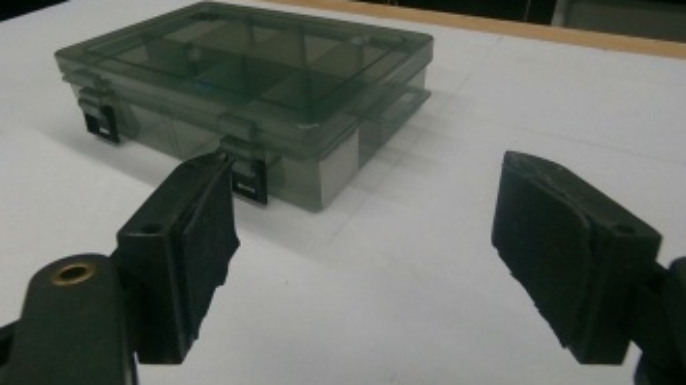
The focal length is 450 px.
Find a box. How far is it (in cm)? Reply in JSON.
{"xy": [284, 87], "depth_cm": 23.9}
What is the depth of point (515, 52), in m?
0.36
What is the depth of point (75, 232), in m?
0.22
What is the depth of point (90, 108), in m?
0.27
